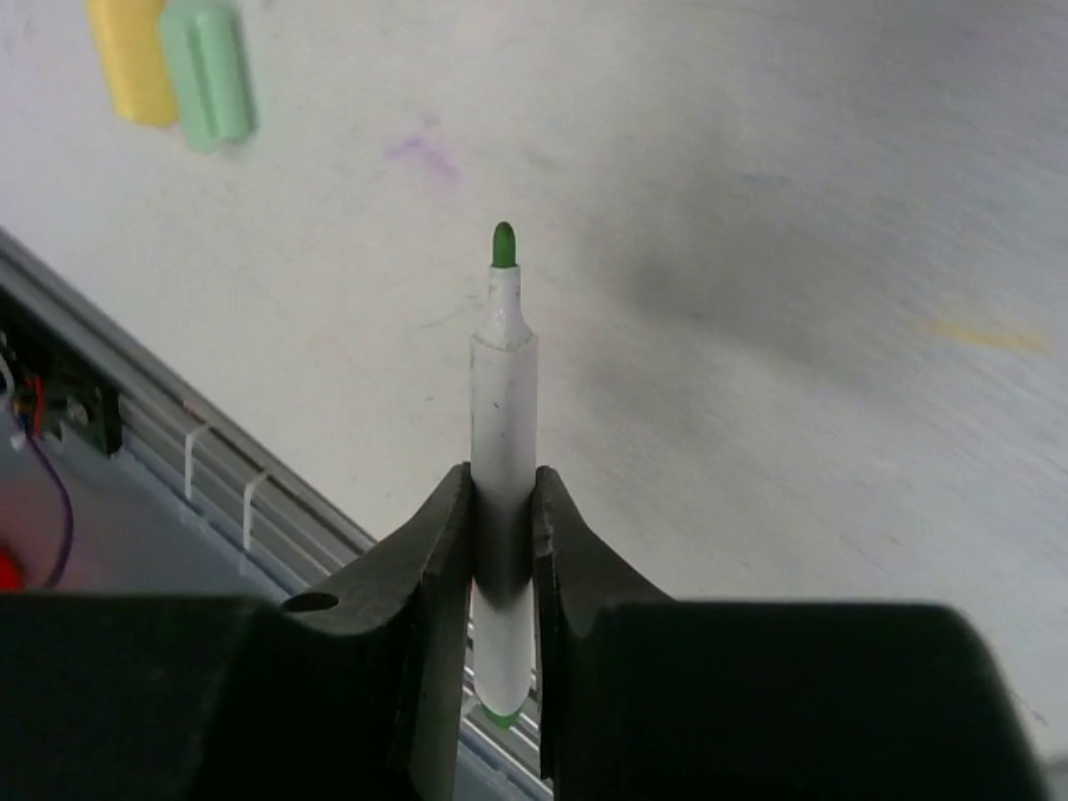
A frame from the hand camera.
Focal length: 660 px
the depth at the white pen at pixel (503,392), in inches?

I'd estimate 5.0 inches.

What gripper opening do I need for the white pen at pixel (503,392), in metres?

Maybe 0.013 metres.

